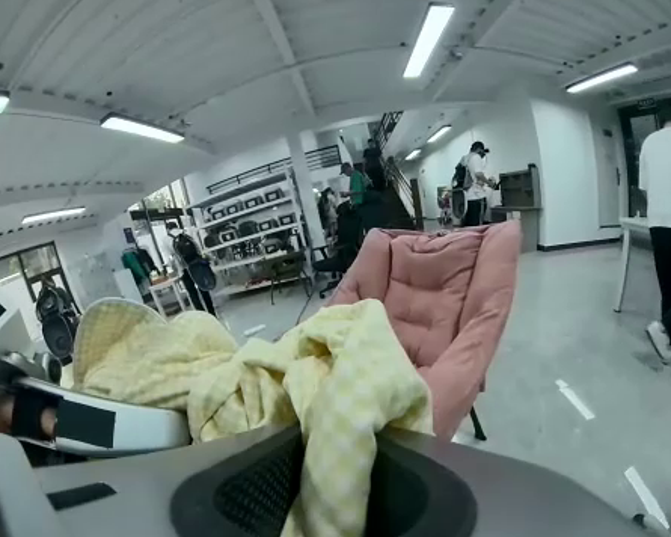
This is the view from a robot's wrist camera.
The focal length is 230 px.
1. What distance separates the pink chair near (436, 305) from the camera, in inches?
30.2 in
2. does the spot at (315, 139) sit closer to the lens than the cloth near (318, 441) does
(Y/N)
N
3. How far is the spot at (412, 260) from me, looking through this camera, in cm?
86.4 cm
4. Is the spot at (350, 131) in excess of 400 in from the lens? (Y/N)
N
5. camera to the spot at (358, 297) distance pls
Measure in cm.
92.8 cm
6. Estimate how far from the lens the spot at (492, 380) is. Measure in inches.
39.0 in
